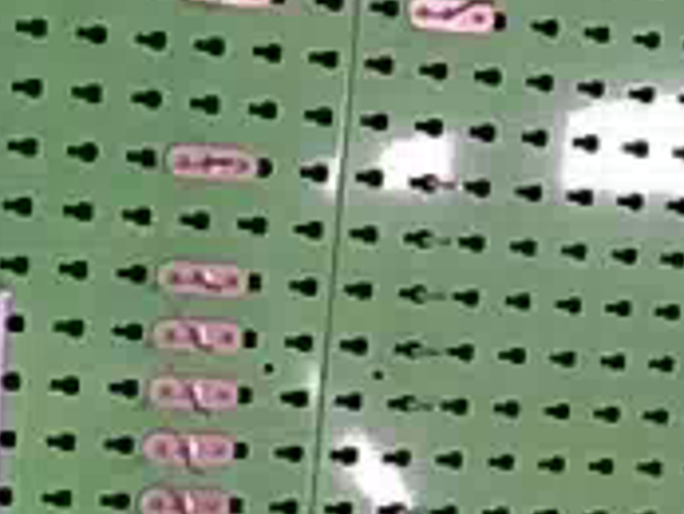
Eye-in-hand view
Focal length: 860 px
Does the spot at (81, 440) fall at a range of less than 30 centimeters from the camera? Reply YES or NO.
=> NO
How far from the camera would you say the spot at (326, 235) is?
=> Measured from the camera, the spot at (326, 235) is 75.1 centimeters away.
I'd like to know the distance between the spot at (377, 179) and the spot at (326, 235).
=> The segment joining the spot at (377, 179) and the spot at (326, 235) has a length of 7.7 centimeters.
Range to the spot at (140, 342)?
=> Measured from the camera, the spot at (140, 342) is 72.0 centimeters away.
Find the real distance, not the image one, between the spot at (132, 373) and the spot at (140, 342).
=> Going straight from the spot at (132, 373) to the spot at (140, 342) covers 2.8 centimeters.
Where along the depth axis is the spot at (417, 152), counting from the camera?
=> The depth of the spot at (417, 152) is 76.5 centimeters.
